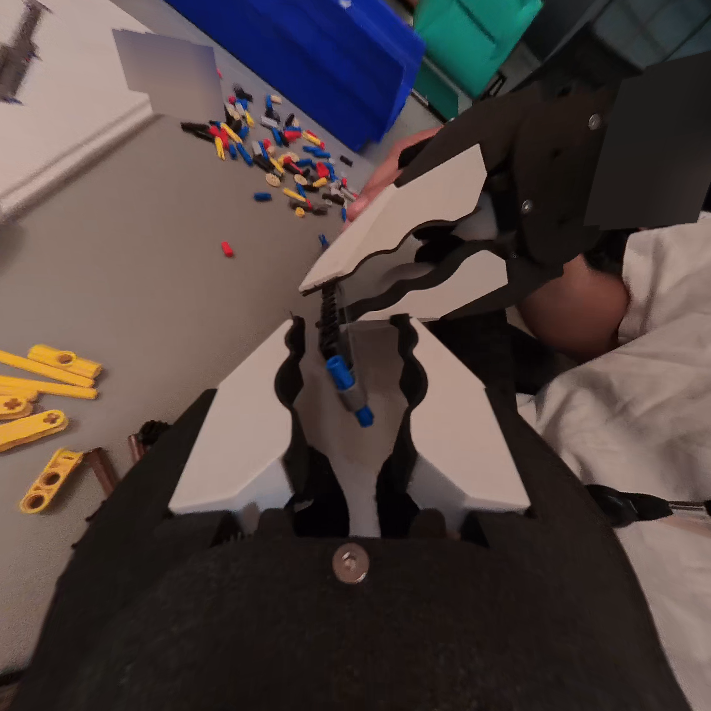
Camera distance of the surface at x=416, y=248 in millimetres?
349 mm
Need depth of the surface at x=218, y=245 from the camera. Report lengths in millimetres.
211 mm
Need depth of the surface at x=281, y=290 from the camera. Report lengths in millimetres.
221 mm
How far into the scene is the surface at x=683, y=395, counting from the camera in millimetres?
222 mm
